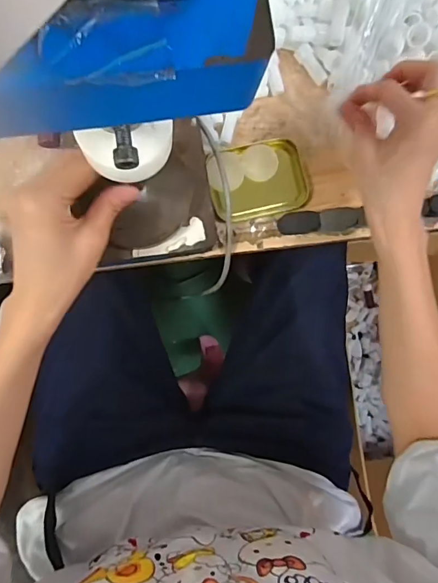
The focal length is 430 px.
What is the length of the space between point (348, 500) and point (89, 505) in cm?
29.9

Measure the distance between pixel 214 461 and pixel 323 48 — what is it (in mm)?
457

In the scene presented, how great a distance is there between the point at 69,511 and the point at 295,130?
1.545 feet

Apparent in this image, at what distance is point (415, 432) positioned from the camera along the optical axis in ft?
1.28

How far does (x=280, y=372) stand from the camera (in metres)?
0.56

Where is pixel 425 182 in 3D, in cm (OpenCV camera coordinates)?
(16.7, -8.9, 35.1)

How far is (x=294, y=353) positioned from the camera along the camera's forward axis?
558 mm

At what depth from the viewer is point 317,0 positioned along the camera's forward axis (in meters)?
0.41

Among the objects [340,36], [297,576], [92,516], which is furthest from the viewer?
[92,516]

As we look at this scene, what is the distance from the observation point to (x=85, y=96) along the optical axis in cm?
11.3

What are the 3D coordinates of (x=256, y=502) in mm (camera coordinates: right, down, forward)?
(39, 222, 460)

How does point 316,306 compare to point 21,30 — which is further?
point 316,306

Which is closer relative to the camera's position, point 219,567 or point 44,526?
point 219,567

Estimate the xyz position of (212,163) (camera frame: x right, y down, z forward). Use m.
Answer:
(-0.006, -0.122, 0.410)

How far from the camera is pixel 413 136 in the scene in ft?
1.06

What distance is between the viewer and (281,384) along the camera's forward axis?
55.0 cm

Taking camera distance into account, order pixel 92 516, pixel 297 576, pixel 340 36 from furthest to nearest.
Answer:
pixel 92 516 → pixel 340 36 → pixel 297 576

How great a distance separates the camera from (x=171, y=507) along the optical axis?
0.46m

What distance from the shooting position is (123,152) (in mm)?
207

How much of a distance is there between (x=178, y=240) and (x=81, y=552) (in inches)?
13.47

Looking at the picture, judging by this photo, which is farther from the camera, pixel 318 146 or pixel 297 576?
pixel 318 146

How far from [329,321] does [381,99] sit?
0.31 metres

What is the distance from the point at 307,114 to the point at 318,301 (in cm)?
24.5
